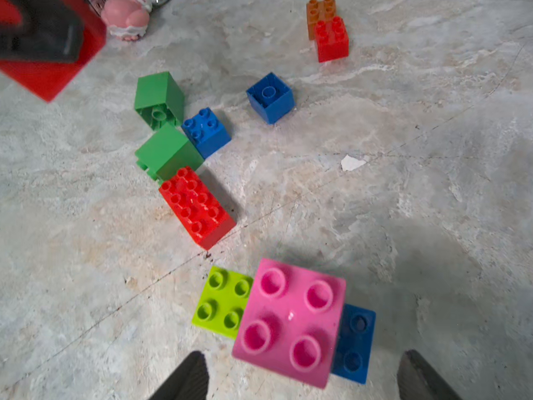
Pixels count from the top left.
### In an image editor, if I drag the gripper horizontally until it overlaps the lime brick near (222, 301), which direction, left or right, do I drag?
left

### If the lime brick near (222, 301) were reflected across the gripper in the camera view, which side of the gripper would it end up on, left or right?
right

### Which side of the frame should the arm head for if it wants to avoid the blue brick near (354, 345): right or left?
left

